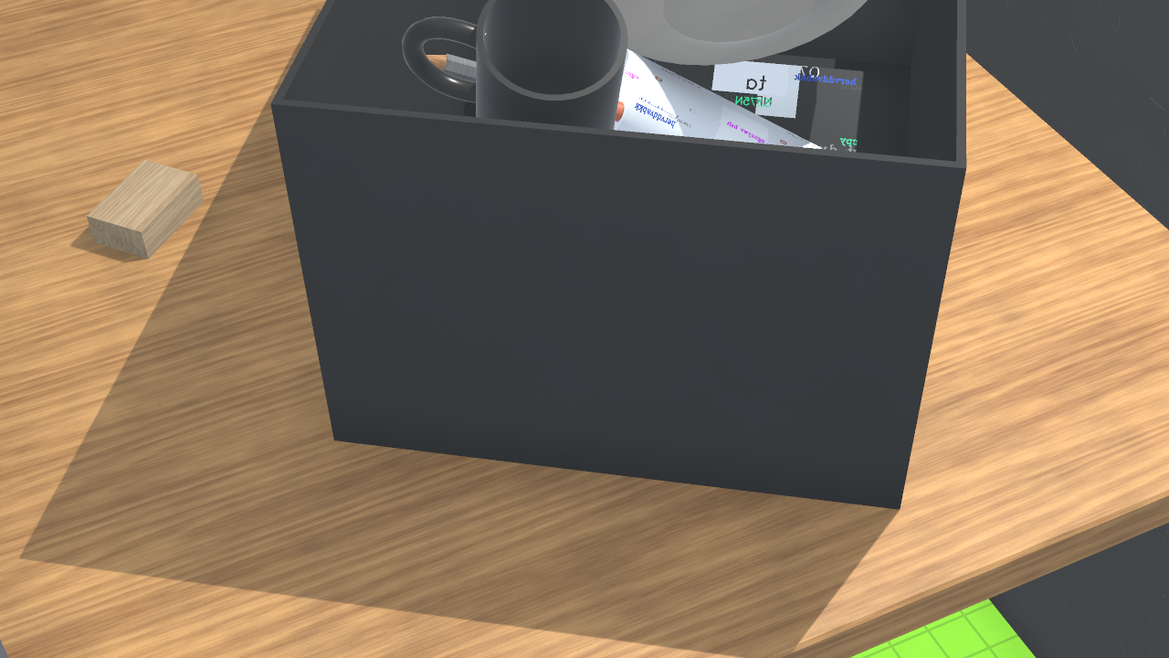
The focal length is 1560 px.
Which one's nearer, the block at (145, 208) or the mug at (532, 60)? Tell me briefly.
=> The nearer one is the mug.
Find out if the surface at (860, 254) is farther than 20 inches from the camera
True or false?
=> True
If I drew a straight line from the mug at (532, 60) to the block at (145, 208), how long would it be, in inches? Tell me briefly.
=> The distance is about 12.1 inches.
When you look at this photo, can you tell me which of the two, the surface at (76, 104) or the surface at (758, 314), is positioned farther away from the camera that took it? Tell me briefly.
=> That's the surface at (76, 104).
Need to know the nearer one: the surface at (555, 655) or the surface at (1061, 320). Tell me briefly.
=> The surface at (555, 655) is nearer.
